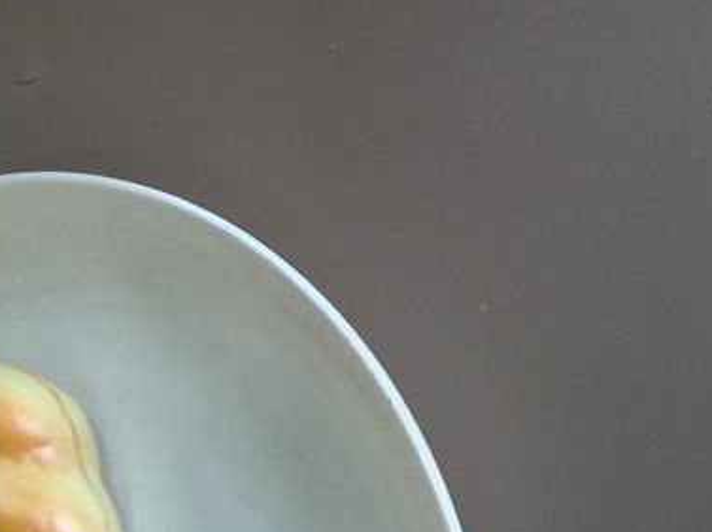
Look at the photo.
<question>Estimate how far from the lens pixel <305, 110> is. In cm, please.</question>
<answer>19.4 cm from the camera.</answer>
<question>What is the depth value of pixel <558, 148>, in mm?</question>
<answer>Estimated at 177 mm.</answer>
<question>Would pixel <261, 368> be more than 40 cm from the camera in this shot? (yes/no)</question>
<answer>no</answer>
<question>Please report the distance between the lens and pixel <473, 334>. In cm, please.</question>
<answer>I'd say 18.0 cm.</answer>
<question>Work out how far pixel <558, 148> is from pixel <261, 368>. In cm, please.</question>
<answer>Best guess: 7.5 cm.</answer>
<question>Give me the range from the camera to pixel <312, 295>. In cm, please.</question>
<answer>That's 17.8 cm.</answer>
